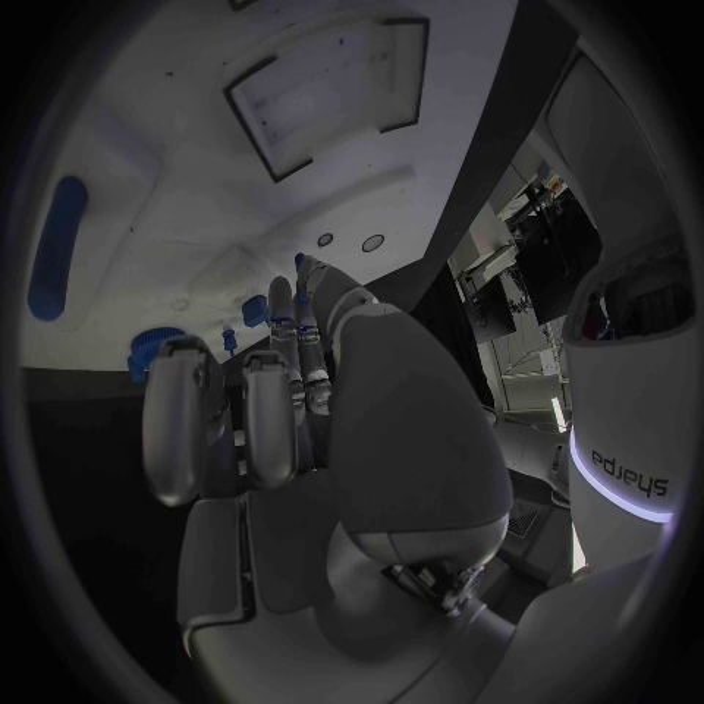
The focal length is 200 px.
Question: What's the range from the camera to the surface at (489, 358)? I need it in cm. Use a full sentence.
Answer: The surface at (489, 358) lies at roughly 336.7 centimeters from the camera.

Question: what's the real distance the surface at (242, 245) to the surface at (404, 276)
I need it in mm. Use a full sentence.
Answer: The 3D distance between the surface at (242, 245) and the surface at (404, 276) comes to 260 millimeters.

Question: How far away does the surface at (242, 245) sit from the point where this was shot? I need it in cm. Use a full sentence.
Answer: The range from the camera to the surface at (242, 245) is 11.3 centimeters.

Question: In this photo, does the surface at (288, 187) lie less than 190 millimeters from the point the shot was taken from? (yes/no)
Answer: Yes.

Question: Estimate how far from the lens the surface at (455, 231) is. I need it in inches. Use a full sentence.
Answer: The estimated depth of the surface at (455, 231) from the camera is 8.9 inches.

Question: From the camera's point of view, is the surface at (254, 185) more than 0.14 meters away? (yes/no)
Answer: No.

